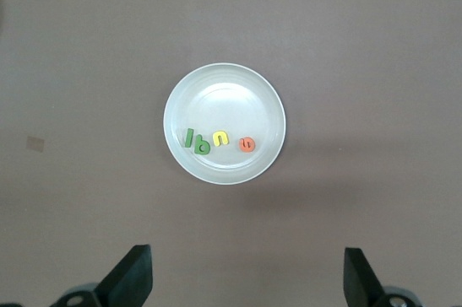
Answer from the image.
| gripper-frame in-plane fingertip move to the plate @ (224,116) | left 66 mm, then up 46 mm |
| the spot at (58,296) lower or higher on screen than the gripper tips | lower |
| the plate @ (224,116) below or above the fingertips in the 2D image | above |
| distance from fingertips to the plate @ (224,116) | 402 mm |
